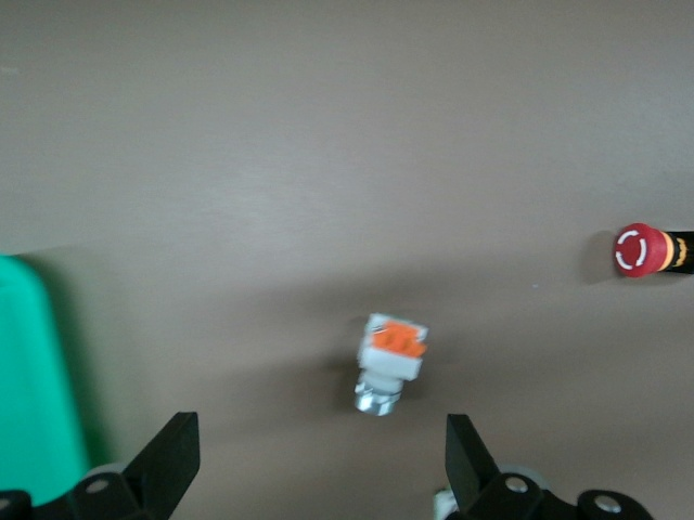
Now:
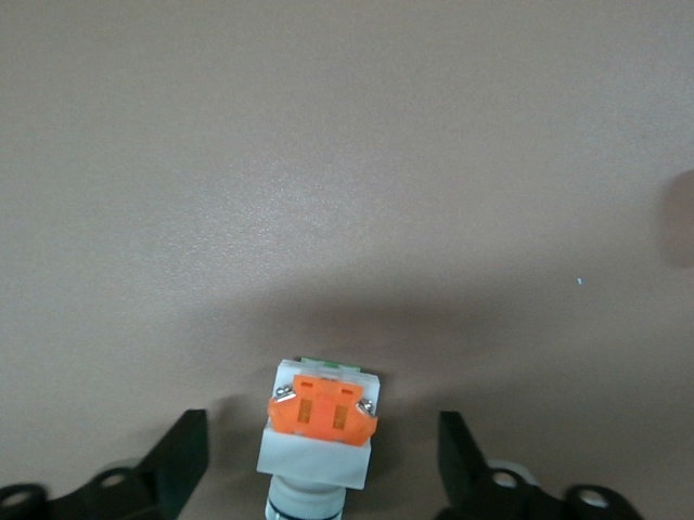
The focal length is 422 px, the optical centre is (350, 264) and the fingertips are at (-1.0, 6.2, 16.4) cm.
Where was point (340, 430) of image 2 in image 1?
[406, 350]
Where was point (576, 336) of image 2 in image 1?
[528, 315]
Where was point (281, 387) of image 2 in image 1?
[376, 326]
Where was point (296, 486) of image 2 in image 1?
[382, 376]
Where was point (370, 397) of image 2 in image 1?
[422, 335]
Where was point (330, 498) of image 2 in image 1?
[396, 384]
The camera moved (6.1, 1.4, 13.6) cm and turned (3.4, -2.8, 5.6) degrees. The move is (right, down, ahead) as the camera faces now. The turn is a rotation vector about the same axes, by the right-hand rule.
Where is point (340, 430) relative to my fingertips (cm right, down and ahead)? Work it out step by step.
In image 1: (406, 350)
Lens distortion: small
Without the rotation = (406, 350) rotated by (-3.4, 2.8, -5.6) degrees = (438, 370)
Parallax in x = 438 - 340 = 98 px
Pixels from centre = 438 - 350 = 88 px
Depth = (focal length * move right - pixels from centre * move ahead) / parallax = (422 * 6.1 - 88 * 13.6) / 98 = (2574.2 - 1196.8) / 98 = 1377.4 / 98 = 14.1 cm
Right of the camera = (x - centre x) * depth / focal length = (340 - 350) * 14.1 / 422 = -0.3 cm
Down from the camera = (y - centre y) * depth / focal length = (430 - 264) * 14.1 / 422 = 5.5 cm
From the fingertips = (right, down, depth) - fingertips = (-0.3, 5.5, 14.1) - (-1.0, 6.2, 16.4) = (0.7, -0.7, -2.3) cm
Between the fingers? yes
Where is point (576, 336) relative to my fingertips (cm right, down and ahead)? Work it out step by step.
In image 1: (528, 315)
Lens distortion: small, but there's too little parallax to triangulate reliably
Depth ~ 16.9 cm
Right of the camera = (x - centre x) * depth / focal length = (576 - 350) * 16.9 / 422 = 9.1 cm
Down from the camera = (y - centre y) * depth / focal length = (336 - 264) * 16.9 / 422 = 2.9 cm
From the fingertips = (right, down, depth) - fingertips = (9.1, 2.9, 16.9) - (-1.0, 6.2, 16.4) = (10.1, -3.3, 0.5) cm
Between the fingers? no
